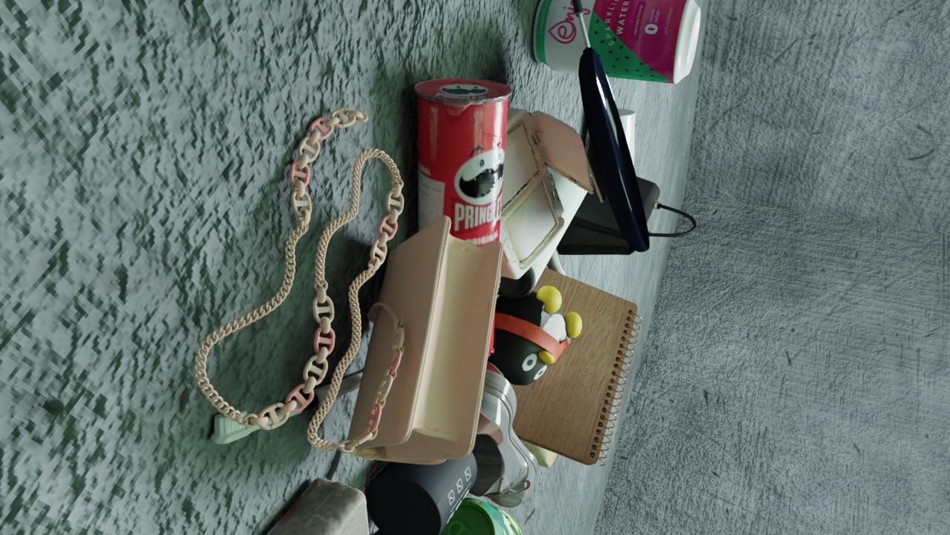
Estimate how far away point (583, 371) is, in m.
0.816
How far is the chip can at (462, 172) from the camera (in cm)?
55.7
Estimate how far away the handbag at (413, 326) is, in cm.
44.9
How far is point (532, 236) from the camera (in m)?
0.762
